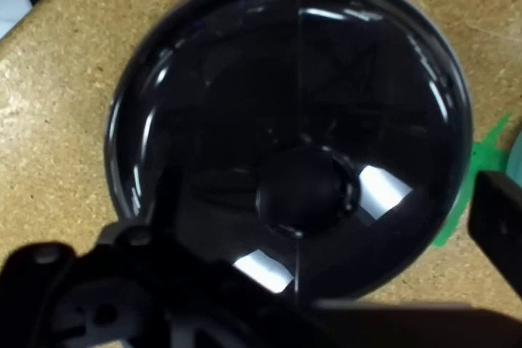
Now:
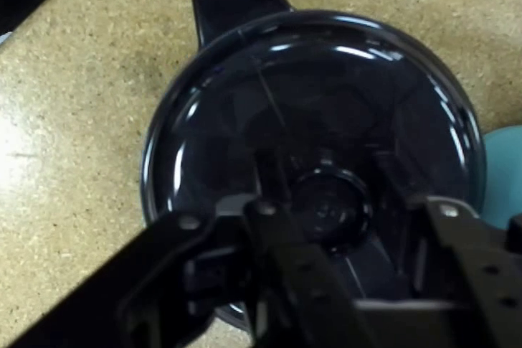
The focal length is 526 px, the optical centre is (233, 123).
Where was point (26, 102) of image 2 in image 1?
[83, 53]
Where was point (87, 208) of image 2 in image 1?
hidden
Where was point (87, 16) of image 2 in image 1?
out of view
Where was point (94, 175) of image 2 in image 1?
hidden
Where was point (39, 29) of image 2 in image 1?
out of view
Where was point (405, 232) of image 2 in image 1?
on the gripper
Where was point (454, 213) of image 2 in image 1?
on the gripper
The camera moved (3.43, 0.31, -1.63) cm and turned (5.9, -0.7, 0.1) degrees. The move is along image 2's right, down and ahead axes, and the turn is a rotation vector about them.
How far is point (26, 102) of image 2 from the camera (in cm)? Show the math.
Same point in image 1: (83, 53)
Lens distortion: small
With the camera's turn undone = (83, 53) rotated by (-5.9, 0.7, -0.1) degrees = (91, 108)
Parallax in x = 91 − 26 = 65 px
Pixels from centre = 91 − 233 = -142 px
Depth = (focal length × move right − pixels from centre × move ahead) / parallax = (526 × 3.43 − (-142) × (-1.63)) / 65 = (1804.18 − 231.46) / 65 = 1572.72 / 65 = 24.2 cm
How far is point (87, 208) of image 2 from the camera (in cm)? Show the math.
Same point in image 1: hidden, so can't triangulate
Depth by eye ≈ 25.6 cm
